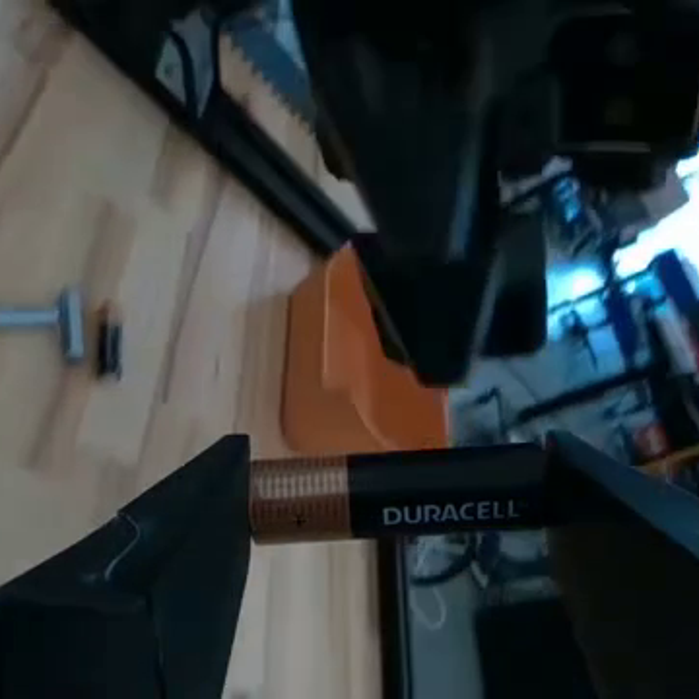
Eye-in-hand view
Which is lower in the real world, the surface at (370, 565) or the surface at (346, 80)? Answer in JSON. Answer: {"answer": "surface at (370, 565)"}
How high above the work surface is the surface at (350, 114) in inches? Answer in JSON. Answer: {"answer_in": 9.7}
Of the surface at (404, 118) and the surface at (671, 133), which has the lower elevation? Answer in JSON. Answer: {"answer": "surface at (404, 118)"}
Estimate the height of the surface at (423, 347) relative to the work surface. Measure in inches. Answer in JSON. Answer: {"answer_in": 9.4}
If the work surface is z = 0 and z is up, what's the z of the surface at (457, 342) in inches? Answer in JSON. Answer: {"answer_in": 9.6}
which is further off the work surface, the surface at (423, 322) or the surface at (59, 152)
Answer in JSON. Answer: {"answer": "surface at (423, 322)"}
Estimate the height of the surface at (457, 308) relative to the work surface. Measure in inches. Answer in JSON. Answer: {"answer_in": 9.7}
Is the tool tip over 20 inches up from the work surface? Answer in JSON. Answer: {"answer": false}
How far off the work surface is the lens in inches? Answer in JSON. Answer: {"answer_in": 11.4}
